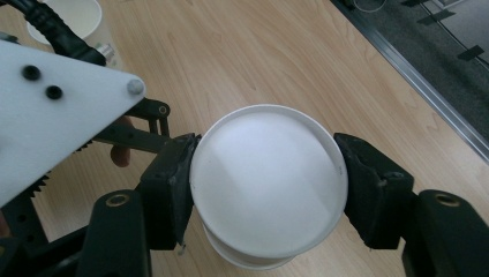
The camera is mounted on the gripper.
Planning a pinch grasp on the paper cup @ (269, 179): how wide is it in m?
Around 0.051 meters.
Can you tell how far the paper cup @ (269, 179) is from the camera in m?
Around 0.085 meters.
